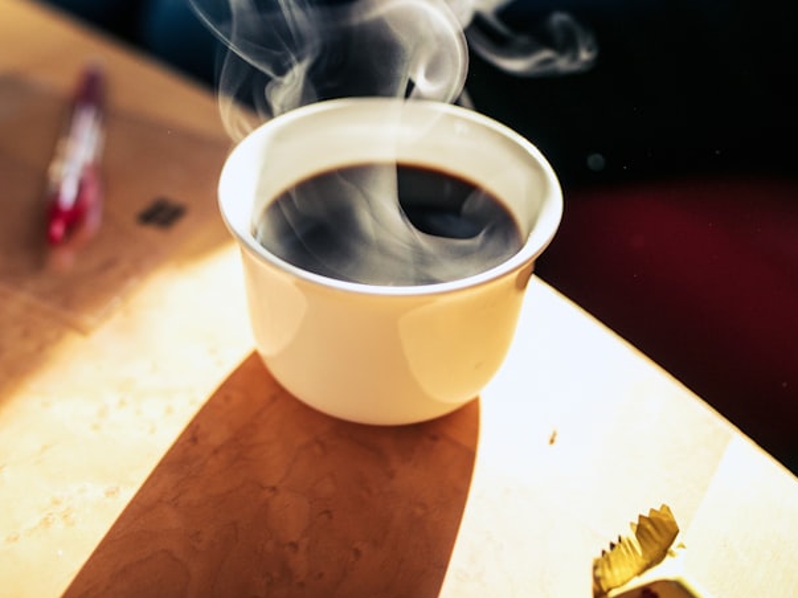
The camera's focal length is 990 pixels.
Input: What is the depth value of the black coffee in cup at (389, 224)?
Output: 11.2 inches
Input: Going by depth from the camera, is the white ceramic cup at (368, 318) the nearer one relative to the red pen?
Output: yep
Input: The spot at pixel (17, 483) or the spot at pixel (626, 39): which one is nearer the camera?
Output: the spot at pixel (17, 483)
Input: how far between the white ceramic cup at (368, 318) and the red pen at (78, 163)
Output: 6.7 inches
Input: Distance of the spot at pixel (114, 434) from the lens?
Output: 10.8 inches
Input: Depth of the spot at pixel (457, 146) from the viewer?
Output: 11.5 inches
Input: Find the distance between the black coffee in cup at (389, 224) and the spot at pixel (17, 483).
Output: 4.8 inches
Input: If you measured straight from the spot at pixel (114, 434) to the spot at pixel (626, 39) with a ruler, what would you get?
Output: 13.2 inches
